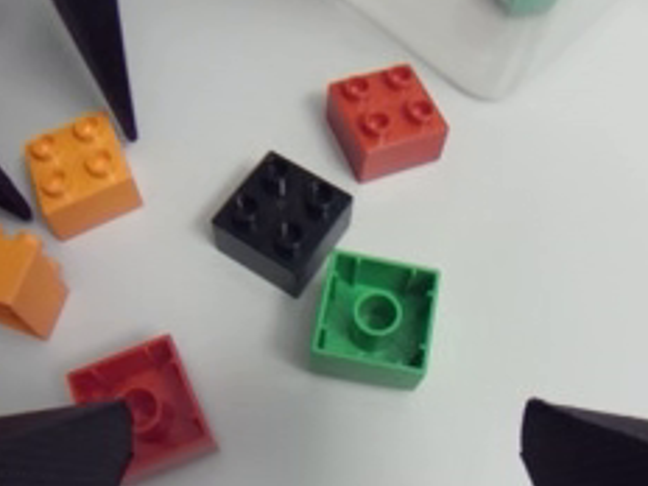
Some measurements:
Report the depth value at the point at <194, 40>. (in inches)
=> About 9.7 in from the camera.
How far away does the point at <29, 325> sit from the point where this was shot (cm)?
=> I'd say 17.5 cm.
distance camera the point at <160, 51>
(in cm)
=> Somewhere near 24.4 cm.
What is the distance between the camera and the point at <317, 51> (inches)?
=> I'd estimate 9.7 in.
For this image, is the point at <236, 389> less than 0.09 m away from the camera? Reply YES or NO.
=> NO
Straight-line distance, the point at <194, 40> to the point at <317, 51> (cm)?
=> roughly 5.1 cm
